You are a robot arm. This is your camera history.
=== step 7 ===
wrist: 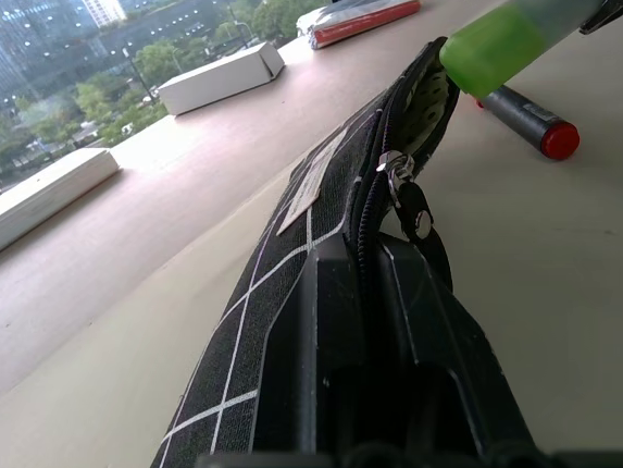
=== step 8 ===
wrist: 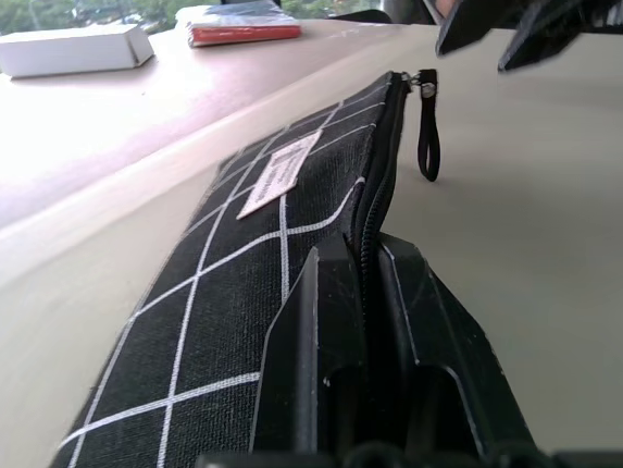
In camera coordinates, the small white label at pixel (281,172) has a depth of 6.2 inches.
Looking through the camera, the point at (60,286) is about 7.2 inches away.
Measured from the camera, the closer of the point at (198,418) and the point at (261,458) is the point at (261,458).
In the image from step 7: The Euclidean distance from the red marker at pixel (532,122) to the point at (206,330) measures 6.6 inches.
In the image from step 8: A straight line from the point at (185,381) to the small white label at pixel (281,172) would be 3.2 inches long.
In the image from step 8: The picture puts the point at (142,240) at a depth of 8.1 inches.
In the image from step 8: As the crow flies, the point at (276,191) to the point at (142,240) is 3.6 inches.
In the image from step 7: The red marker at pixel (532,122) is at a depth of 7.3 inches.
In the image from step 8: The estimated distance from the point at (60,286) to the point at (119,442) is 4.2 inches.
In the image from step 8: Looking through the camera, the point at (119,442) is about 3.9 inches away.
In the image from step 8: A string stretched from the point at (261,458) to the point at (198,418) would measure 1.9 inches.
